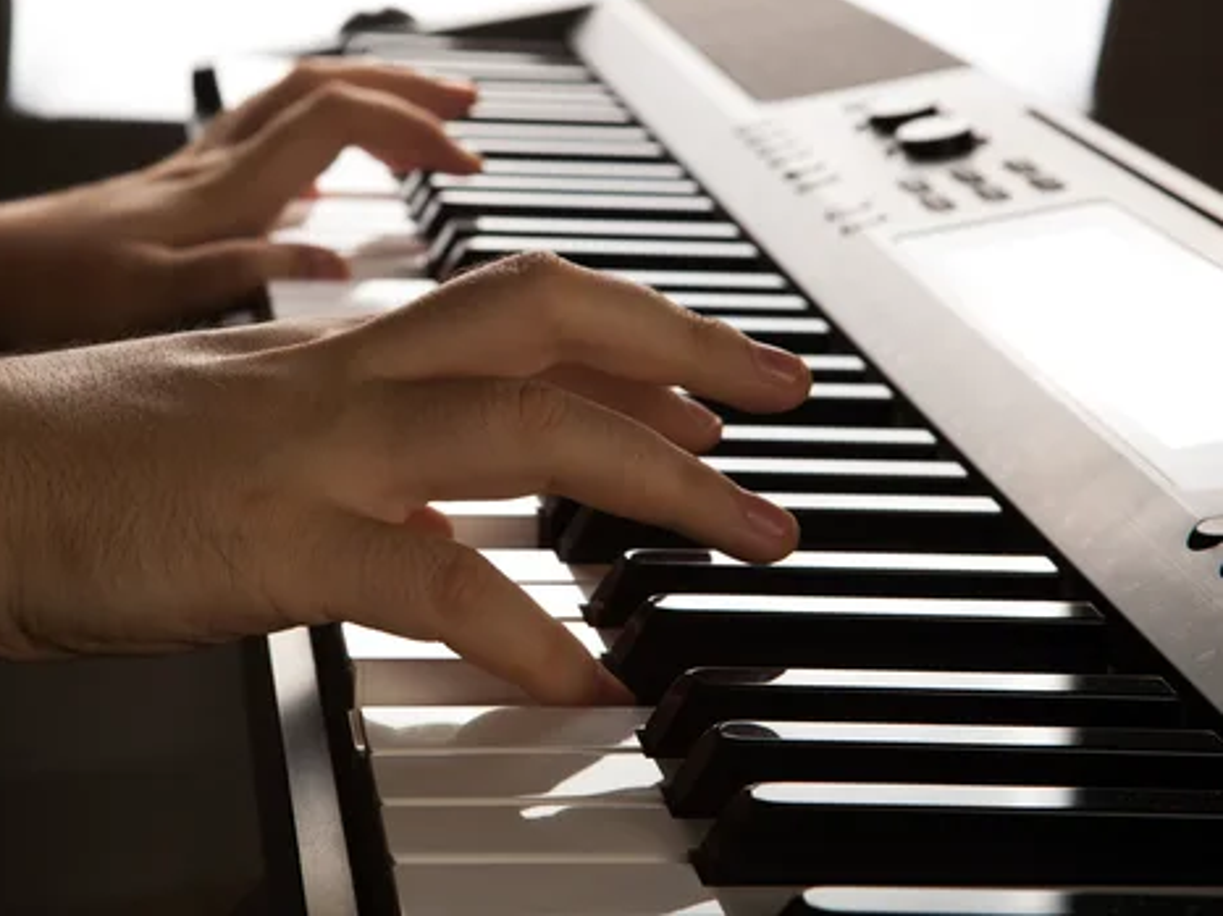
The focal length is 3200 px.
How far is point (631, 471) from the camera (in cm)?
58.8
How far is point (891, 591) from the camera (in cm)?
59.9
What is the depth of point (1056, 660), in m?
0.579
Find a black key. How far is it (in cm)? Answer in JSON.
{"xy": [938, 757], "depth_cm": 53.2}
